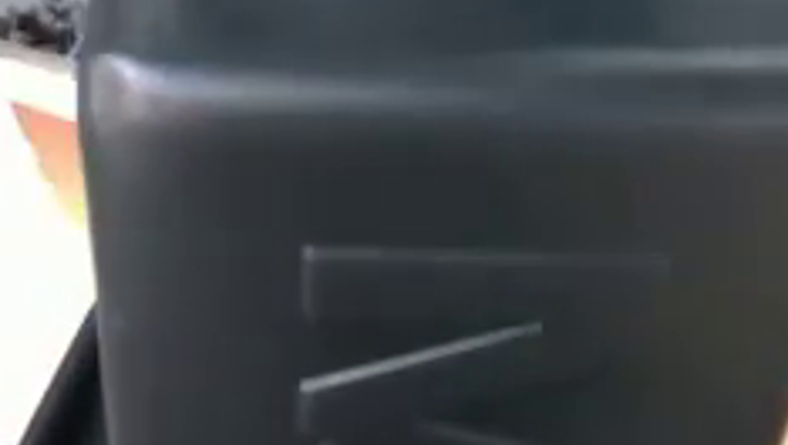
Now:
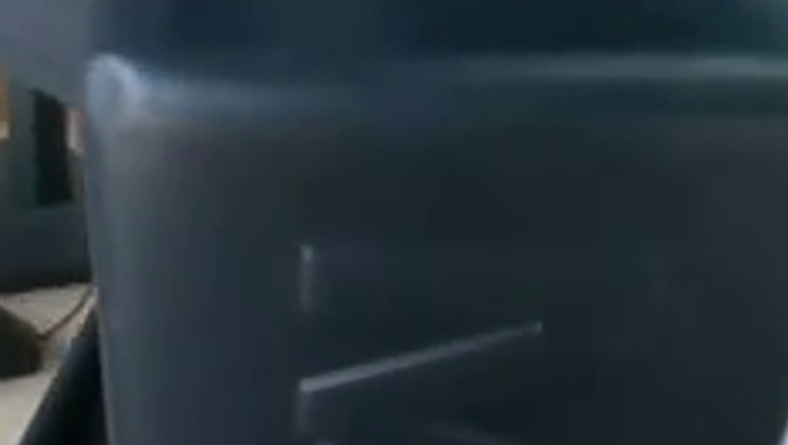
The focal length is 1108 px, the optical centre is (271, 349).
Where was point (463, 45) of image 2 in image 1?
on the gripper
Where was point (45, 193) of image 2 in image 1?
out of view
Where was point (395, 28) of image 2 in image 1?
on the gripper
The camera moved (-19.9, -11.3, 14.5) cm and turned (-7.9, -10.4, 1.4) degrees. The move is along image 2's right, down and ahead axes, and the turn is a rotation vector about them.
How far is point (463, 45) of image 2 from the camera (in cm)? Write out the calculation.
In image 1: it moves with the camera, so can't triangulate
Estimated depth ≈ 5.1 cm
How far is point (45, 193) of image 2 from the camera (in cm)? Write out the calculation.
In image 1: out of view, so can't triangulate
Estimated depth ≈ 67.0 cm
